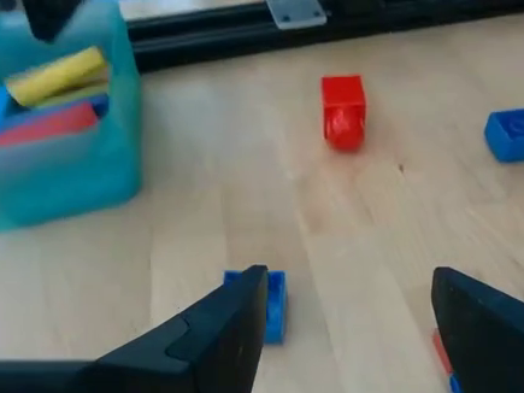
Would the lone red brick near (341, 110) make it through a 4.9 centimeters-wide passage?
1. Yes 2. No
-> 1. Yes
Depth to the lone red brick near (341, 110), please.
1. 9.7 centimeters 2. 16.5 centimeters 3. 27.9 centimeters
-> 3. 27.9 centimeters
